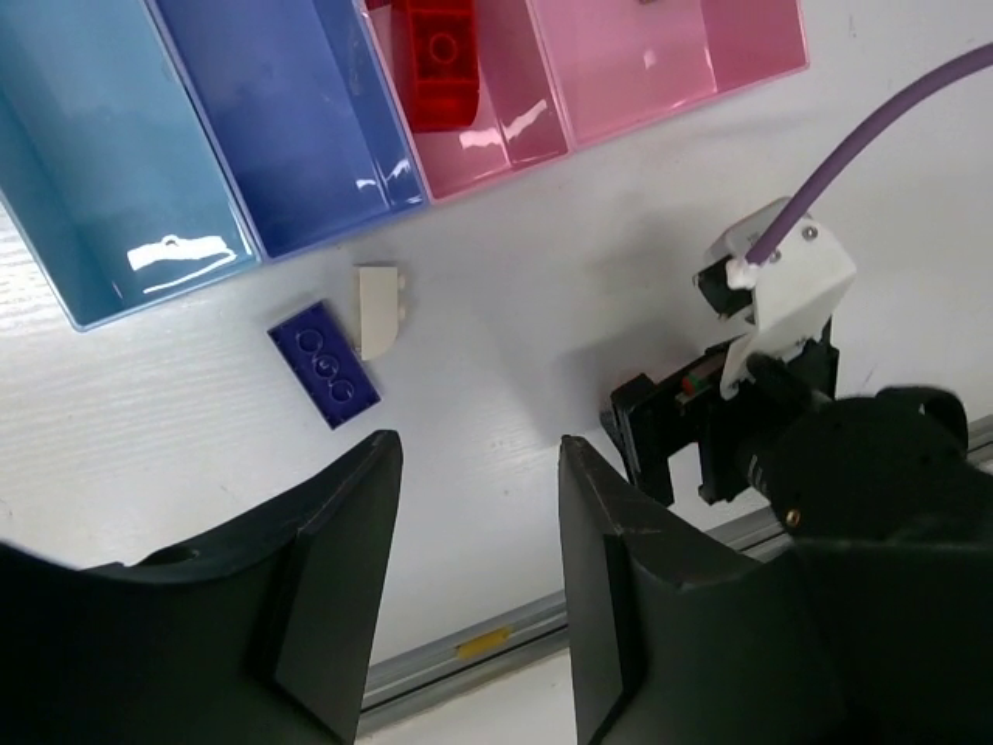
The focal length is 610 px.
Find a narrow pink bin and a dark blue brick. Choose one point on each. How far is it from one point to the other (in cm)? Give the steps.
Narrow pink bin: at (629, 61), depth ≈ 35.7 cm
Dark blue brick: at (318, 356), depth ≈ 32.4 cm
Gap across the image ≈ 24.6 cm
Depth gap = 35.7 − 32.4 = 3.3 cm
Total distance = √(gap across the image² + depth gap²) = √(24.6² + 3.3²) = 24.8 cm
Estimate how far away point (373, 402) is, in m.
0.338
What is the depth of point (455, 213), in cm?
34.3
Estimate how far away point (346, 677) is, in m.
0.100
